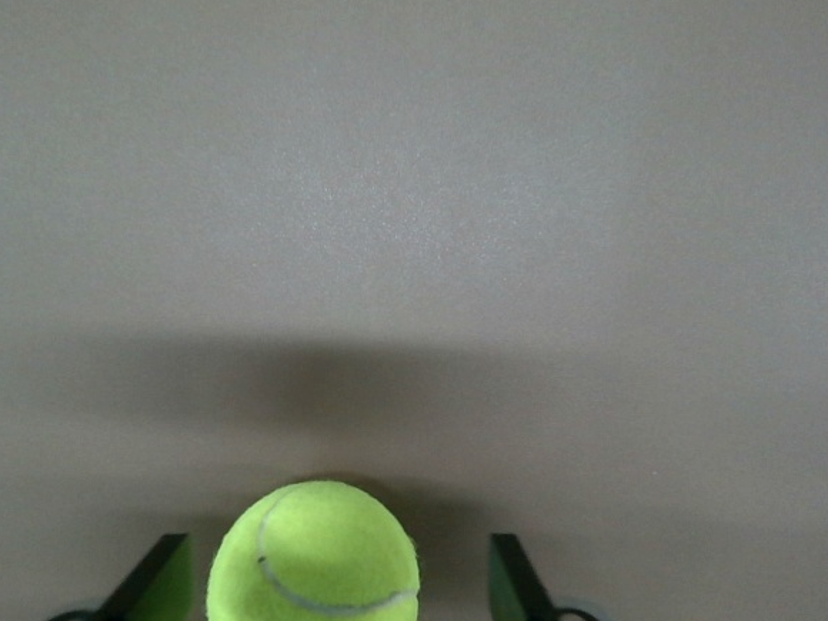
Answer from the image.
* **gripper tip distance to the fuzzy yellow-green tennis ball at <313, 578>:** 0.016 m
